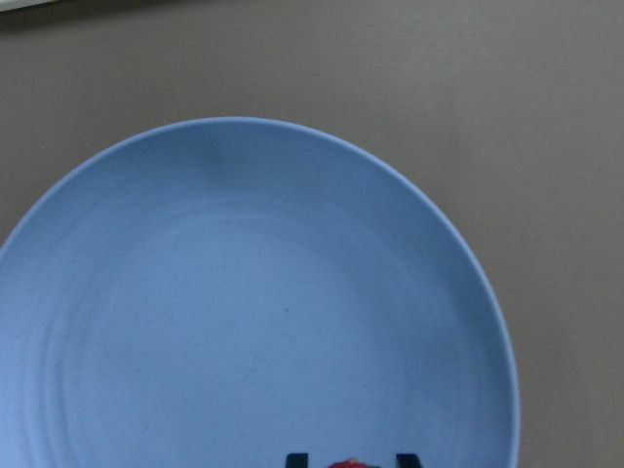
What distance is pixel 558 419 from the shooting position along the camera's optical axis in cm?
19.2

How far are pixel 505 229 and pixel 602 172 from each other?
5.1cm

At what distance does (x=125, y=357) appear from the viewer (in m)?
0.208

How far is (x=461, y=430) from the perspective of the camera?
183 mm

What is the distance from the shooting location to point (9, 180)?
232mm

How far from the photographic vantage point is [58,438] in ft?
0.650

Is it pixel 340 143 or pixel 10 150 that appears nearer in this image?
pixel 340 143

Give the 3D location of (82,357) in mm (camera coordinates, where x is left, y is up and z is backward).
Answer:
(106, -57, -206)

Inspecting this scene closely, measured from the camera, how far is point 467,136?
21.2cm

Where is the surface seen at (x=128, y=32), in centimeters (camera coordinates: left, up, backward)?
(9.7, 10.5, -23.7)

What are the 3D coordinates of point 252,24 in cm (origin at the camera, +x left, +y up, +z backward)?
(3.1, 10.6, -23.1)

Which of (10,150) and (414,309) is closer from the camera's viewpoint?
(414,309)

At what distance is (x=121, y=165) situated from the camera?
198mm

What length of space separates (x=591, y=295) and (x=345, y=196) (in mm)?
116

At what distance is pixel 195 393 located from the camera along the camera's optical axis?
0.667 ft

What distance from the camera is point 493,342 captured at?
7.10 inches

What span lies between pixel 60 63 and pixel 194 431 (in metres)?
0.199

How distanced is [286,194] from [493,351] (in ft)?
0.361

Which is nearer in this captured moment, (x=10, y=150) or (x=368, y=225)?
(x=368, y=225)

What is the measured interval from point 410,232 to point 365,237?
0.020 m

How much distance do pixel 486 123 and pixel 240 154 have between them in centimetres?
11.6
